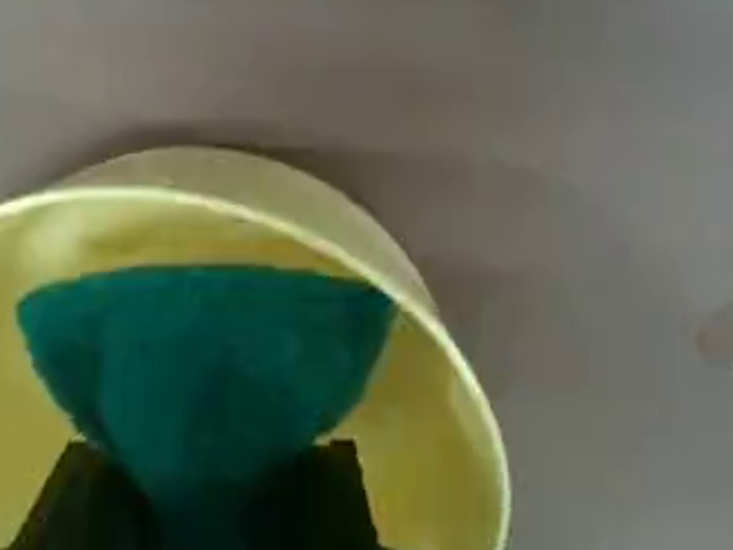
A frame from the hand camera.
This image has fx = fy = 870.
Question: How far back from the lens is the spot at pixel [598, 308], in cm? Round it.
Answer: It's about 19 cm away.

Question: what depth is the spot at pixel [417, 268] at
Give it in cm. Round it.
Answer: It's 18 cm away.

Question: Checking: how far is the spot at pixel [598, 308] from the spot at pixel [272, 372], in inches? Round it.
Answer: Approximately 3 in.

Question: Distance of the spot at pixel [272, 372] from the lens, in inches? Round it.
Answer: The camera is 5 in from the spot at pixel [272, 372].

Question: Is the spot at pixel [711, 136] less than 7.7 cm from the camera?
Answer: Nope.

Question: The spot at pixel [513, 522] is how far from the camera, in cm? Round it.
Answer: It's about 22 cm away.

